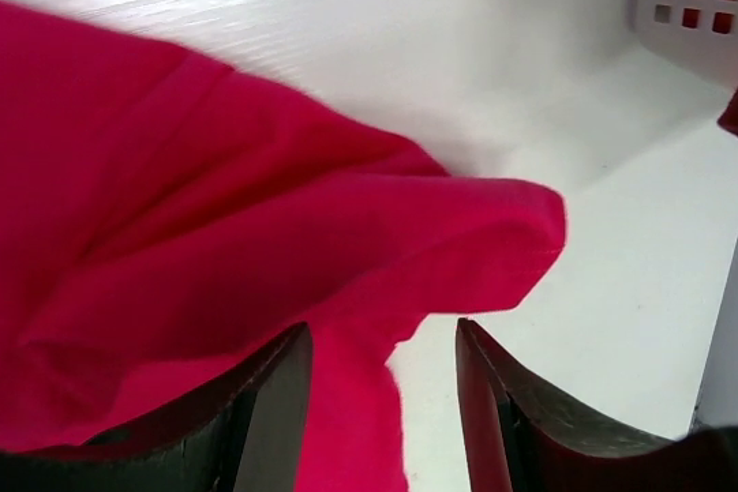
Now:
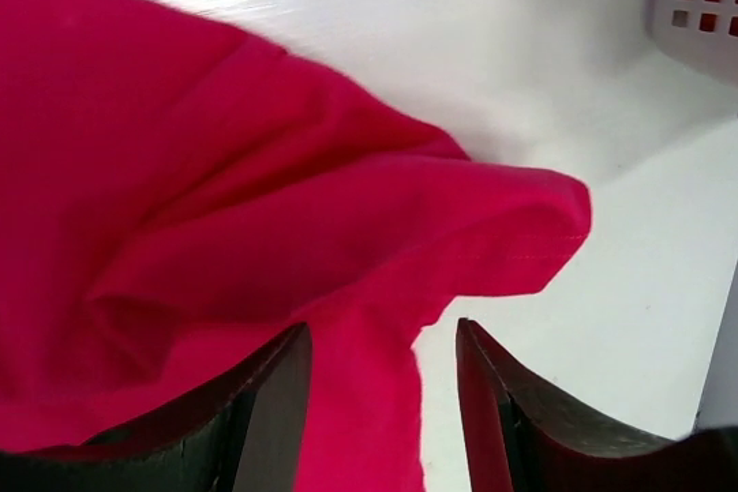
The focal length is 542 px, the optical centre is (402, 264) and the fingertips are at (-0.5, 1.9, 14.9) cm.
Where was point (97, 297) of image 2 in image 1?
[31, 341]
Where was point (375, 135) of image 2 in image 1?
[337, 150]
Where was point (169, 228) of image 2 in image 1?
[109, 262]
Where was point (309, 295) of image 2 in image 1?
[273, 320]
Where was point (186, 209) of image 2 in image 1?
[128, 240]
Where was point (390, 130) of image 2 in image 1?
[353, 143]
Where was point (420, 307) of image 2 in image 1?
[393, 324]
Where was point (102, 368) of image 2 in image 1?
[45, 411]
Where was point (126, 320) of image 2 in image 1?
[69, 360]
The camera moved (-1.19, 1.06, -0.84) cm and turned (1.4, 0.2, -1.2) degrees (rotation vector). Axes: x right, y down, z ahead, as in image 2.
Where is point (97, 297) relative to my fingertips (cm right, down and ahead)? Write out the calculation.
Match in image 1: (31, 341)
Lens distortion: small
Without the rotation = (31, 341) rotated by (-1.4, -0.2, 1.2) degrees = (25, 347)
Disparity in x = 25 - 97 = -72 px
Pixels from centre = 25 - 402 = -377 px
Depth = (focal length * move right - pixels from centre * move ahead) / disparity = (542 * (-1.19) - (-377) * (-0.84)) / (-72) = (-644.98 - 316.68) / (-72) = -961.66 / (-72) = 13.4 cm
Right of the camera = (x - centre x) * depth / focal length = (97 - 402) * 13.4 / 542 = -7.5 cm
Down from the camera = (y - centre y) * depth / focal length = (297 - 264) * 13.4 / 542 = 0.8 cm
Offset = (right, down, depth) - fingertips = (-7.5, 0.8, 13.4) - (-0.5, 1.9, 14.9) = (-7.0, -1.1, -1.5) cm
Between the fingers? no
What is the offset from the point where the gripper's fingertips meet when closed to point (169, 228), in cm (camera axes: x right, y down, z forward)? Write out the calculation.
Match in image 1: (109, 262)
Lens distortion: small
Without the rotation = (109, 262) rotated by (-1.4, -0.2, 1.2) degrees = (106, 269)
Disparity in x = 106 - 169 = -63 px
Pixels from centre = 106 - 402 = -296 px
Depth = (focal length * move right - pixels from centre * move ahead) / disparity = (542 * (-1.19) - (-296) * (-0.84)) / (-63) = (-644.98 - 248.64) / (-63) = -893.62 / (-63) = 14.2 cm
Right of the camera = (x - centre x) * depth / focal length = (169 - 402) * 14.2 / 542 = -6.1 cm
Down from the camera = (y - centre y) * depth / focal length = (228 - 264) * 14.2 / 542 = -0.9 cm
Offset = (right, down, depth) - fingertips = (-6.1, -0.9, 14.2) - (-0.5, 1.9, 14.9) = (-5.6, -2.8, -0.7) cm
Between the fingers? no
